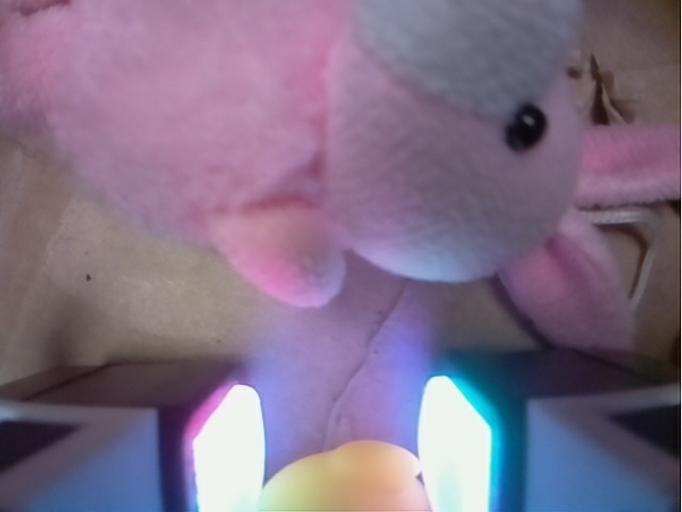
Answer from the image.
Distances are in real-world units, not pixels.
Question: distance between the point at (663, 227) and the point at (624, 133)? Tell me briefly.
Answer: Estimated: 1.6 cm.

Question: At what distance from the camera does the point at (624, 133) appear? Tell me briefly.
Answer: 4.8 cm or so.

Question: What depth does the camera see the point at (569, 238) at? Tell me briefly.
Answer: Roughly 4.7 cm from the viewpoint.

Question: How much distance separates the camera from the point at (663, 227)? Answer in a sentence.
Answer: The point at (663, 227) sits about 4.9 cm away.

